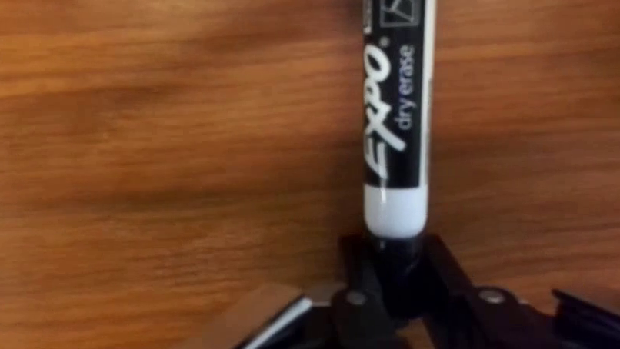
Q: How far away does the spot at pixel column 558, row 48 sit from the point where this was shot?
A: 5.9 inches
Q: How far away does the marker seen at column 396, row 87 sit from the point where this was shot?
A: 5.2 inches
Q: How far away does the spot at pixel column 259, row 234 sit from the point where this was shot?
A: 6.5 inches
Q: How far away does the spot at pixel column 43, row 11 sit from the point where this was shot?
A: 6.0 inches
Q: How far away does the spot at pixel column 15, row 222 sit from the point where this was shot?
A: 6.6 inches
